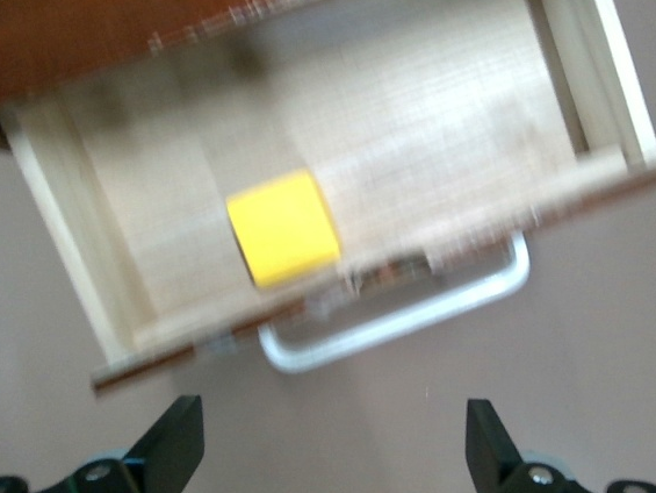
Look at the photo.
Prompt: Does the width of the block at column 282, row 227 fall short of 80mm? (yes/no)
Response: yes

Prompt: Which direction, right or left, gets the block at column 282, row 227 over to the drawer at column 459, row 94?
Response: right

Prompt: The direction from the block at column 282, row 227 to the drawer at column 459, row 94 in the image: down or up?
Response: up

